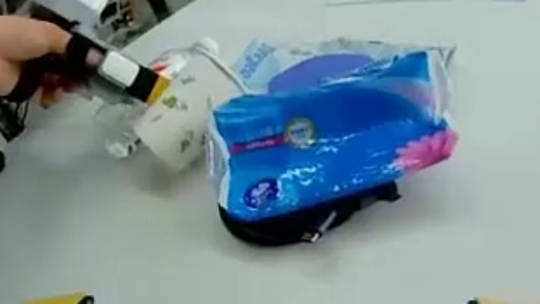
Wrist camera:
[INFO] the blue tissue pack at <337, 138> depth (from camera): 20.6 centimetres
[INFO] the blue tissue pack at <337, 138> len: 13.8 centimetres
